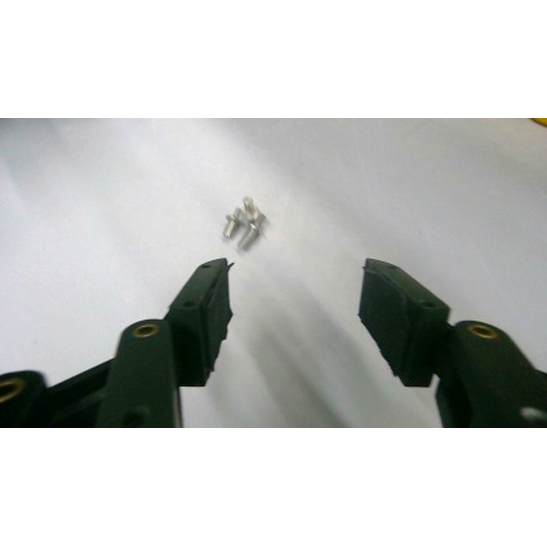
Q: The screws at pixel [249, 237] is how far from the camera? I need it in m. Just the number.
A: 0.148
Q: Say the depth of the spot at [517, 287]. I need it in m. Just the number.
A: 0.126
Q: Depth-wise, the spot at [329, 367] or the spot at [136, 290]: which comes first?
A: spot at [329, 367]
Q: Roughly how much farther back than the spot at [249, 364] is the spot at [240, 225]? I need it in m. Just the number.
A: 0.033
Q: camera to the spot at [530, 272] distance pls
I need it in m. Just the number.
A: 0.129
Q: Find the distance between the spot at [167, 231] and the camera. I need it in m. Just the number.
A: 0.155
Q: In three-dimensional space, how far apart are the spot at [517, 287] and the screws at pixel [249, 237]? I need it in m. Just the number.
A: 0.128
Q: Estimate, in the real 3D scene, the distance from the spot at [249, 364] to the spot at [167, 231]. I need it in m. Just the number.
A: 0.086
